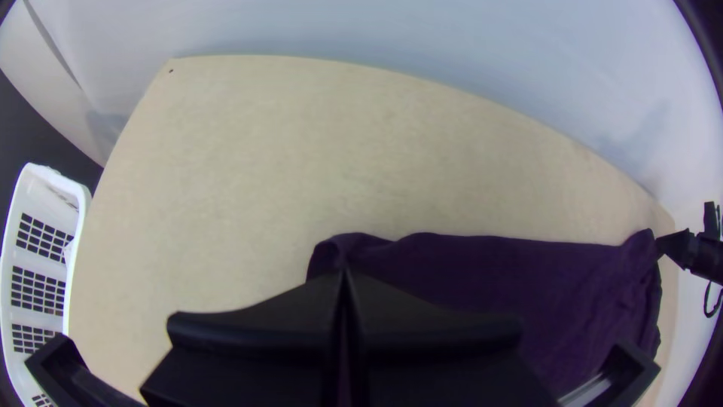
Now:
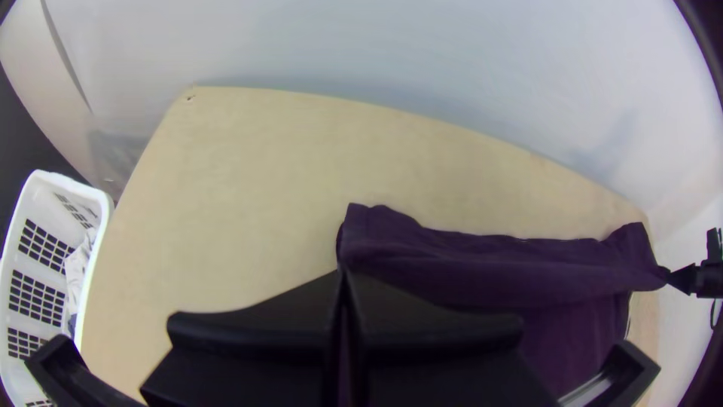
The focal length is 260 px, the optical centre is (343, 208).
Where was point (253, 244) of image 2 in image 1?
[230, 253]
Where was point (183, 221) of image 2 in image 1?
[155, 222]
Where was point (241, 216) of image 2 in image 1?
[217, 216]
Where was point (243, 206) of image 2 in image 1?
[220, 202]
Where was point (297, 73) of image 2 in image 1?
[294, 32]
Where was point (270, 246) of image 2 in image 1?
[251, 256]
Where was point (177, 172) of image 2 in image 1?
[151, 162]
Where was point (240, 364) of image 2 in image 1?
on the gripper
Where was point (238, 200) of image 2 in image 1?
[214, 196]
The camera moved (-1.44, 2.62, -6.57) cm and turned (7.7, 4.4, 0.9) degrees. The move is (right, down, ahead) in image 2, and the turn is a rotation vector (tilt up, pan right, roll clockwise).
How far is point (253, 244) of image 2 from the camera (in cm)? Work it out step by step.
Same point in image 1: (230, 253)
Lens distortion: too large to triangulate
Depth ≈ 24.1 cm
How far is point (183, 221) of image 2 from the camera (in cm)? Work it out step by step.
Same point in image 1: (155, 222)
Lens distortion: too large to triangulate
Depth ≈ 24.2 cm
